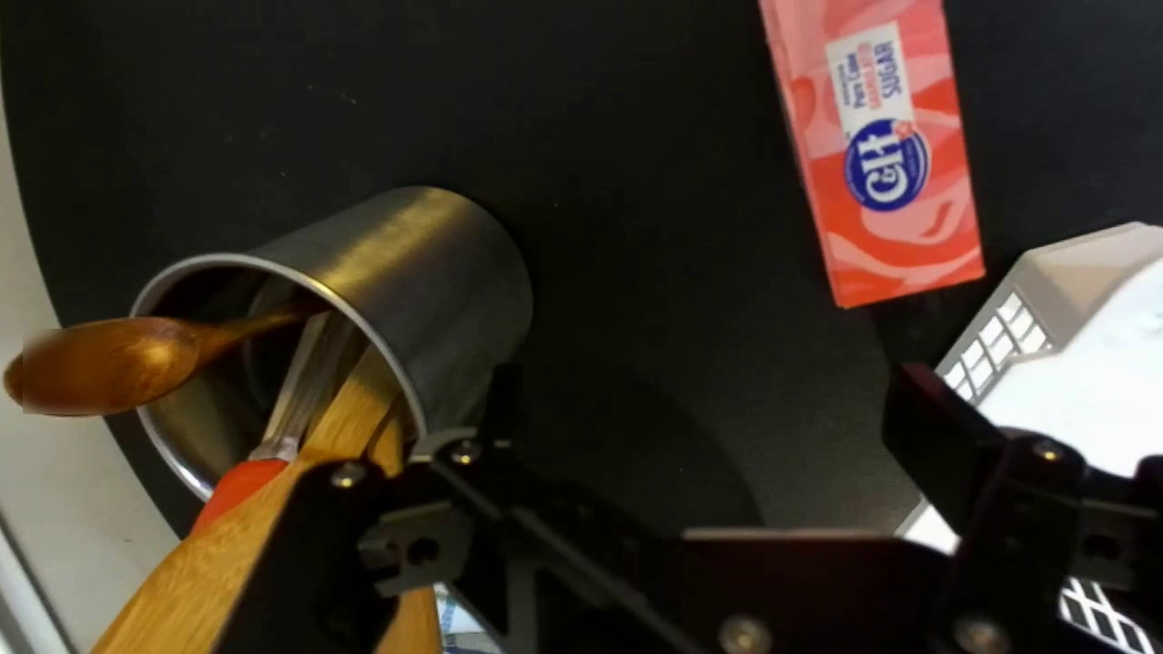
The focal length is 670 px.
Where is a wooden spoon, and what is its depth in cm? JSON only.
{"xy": [108, 364], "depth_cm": 24.6}
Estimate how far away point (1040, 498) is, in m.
0.10
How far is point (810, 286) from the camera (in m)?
0.36
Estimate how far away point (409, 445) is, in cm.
29.7
